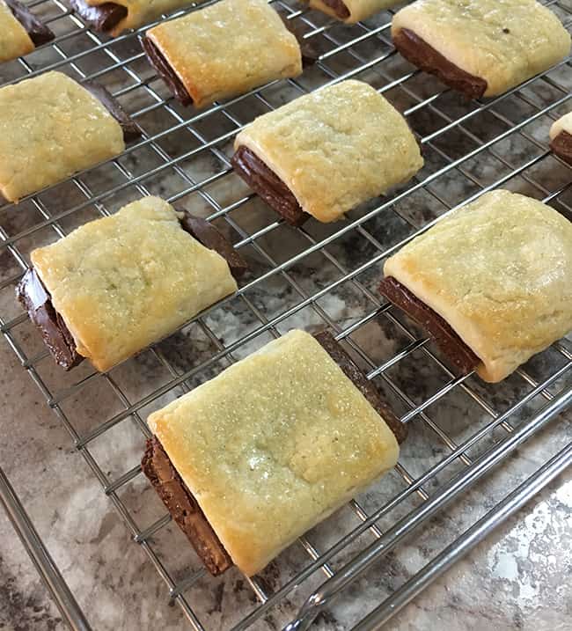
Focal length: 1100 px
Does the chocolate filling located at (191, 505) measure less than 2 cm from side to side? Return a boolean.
False
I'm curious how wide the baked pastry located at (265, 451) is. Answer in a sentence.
The width across the baked pastry located at (265, 451) works out to 5.9 cm.
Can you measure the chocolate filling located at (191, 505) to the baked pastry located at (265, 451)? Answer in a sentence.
Taking depth into account, the chocolate filling located at (191, 505) and the baked pastry located at (265, 451) are 2.4 cm apart.
